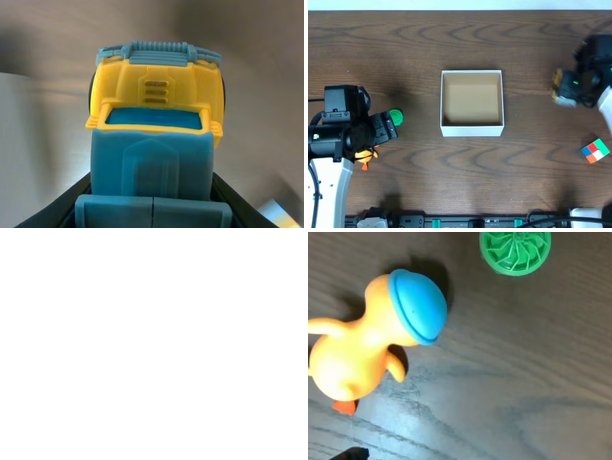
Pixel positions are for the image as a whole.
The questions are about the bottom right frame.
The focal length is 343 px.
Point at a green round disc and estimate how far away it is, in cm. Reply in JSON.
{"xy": [515, 237], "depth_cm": 23.8}
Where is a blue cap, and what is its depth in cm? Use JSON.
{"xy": [420, 307], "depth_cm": 21.6}
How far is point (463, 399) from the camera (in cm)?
27.6
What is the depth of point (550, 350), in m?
0.281
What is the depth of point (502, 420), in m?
0.283
